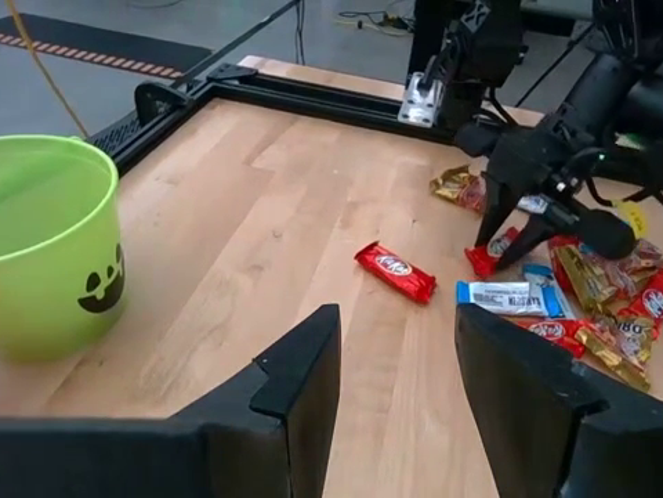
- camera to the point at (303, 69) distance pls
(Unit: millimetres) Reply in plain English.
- The camera is separated from the point at (303, 69) by 779 mm.
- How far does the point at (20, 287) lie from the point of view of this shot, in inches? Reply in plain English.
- In this image, the depth of the point at (20, 287) is roughly 11.2 in.
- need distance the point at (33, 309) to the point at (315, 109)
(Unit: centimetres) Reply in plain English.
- The 3D distance between the point at (33, 309) and the point at (315, 109) comes to 46.6 cm.
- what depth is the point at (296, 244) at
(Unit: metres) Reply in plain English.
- The point at (296, 244) sits 0.460 m from the camera.
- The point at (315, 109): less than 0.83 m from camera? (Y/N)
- Y
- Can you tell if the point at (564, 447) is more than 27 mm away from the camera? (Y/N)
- Y
